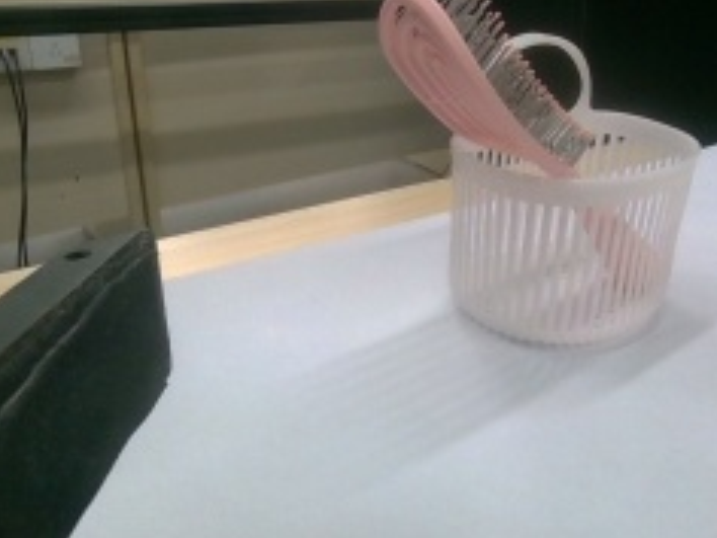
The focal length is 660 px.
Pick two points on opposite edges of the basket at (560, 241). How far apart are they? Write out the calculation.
Actual size ≈ 11.3 cm
Opposite edges: (451, 223), (675, 231)
Size in the image = √((675 - 451)² + (231 - 223)²) = 224 px
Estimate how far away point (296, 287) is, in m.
0.38
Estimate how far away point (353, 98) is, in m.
1.72
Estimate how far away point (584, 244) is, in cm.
30.3
